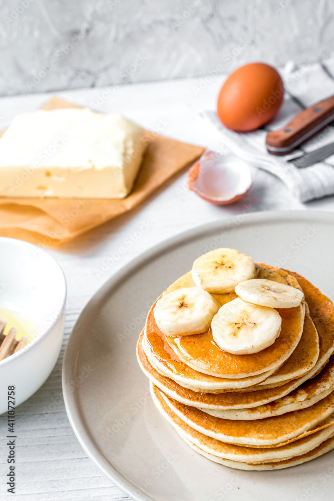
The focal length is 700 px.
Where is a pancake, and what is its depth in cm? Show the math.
Pixel: (225, 360)
Edges: (147, 334), (300, 336)
Size in the image = sqrt((300 - 147)**2 + (336 - 334)**2) = 153 px
Actual size ~ 6.9 cm
Distance = focal length * actual size / size in the image = 700 * 6.9 / 153 = 31.6 cm
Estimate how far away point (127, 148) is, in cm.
54.4
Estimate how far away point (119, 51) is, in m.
0.694
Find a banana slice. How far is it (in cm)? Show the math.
Pixel: (245, 327)
Edges: (211, 328), (280, 326)
Size in the image = sqrt((280 - 211)**2 + (328 - 326)**2) = 69 px
Actual size ~ 3.1 cm
Distance = focal length * actual size / size in the image = 700 * 3.1 / 69 = 31.4 cm
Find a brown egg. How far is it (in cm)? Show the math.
Pixel: (250, 97)
Edges: (225, 126), (275, 69)
Size in the image = sqrt((275 - 225)**2 + (126 - 69)**2) = 76 px
Actual size ~ 6.2 cm
Distance = focal length * actual size / size in the image = 700 * 6.2 / 76 = 57.1 cm
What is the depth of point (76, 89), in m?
0.733
